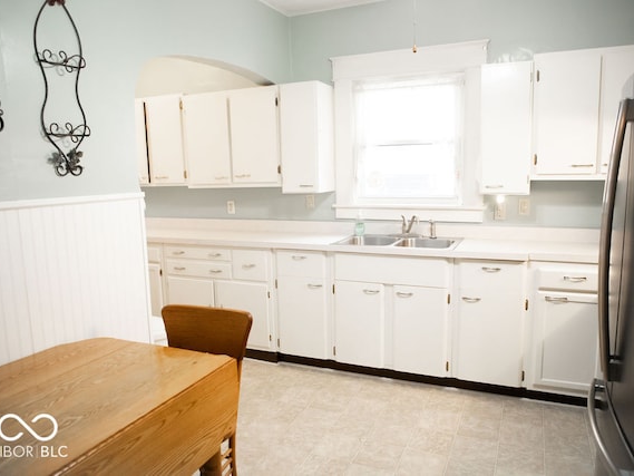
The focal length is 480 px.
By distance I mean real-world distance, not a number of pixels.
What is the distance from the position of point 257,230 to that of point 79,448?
3.15 metres

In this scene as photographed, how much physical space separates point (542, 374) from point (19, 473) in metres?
2.76

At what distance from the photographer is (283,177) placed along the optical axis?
380cm

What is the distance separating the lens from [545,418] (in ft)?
9.20

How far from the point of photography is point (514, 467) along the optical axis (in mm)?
2351

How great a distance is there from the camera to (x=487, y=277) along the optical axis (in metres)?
2.99

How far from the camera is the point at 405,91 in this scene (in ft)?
12.2

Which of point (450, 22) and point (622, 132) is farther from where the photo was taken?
point (450, 22)

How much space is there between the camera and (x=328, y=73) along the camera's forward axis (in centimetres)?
394

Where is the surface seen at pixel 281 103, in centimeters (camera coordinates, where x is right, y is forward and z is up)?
(-28, 371, 104)

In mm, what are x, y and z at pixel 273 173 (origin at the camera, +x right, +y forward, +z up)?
(-346, 3826, 515)

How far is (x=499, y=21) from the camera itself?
11.0ft

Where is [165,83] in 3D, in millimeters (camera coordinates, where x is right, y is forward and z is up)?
(-1375, 4366, 1405)

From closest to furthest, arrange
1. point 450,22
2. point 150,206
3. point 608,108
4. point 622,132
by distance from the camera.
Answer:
point 622,132 < point 608,108 < point 450,22 < point 150,206

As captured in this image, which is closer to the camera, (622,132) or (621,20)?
(622,132)

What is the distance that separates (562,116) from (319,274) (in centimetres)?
188

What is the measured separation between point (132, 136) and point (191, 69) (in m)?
1.96

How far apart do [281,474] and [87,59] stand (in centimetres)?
221

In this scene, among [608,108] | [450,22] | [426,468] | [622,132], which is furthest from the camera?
[450,22]

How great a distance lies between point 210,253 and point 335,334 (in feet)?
3.88

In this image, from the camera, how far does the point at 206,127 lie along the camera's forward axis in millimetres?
3951

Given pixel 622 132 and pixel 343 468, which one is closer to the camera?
pixel 622 132

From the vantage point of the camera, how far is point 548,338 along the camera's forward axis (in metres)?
2.89
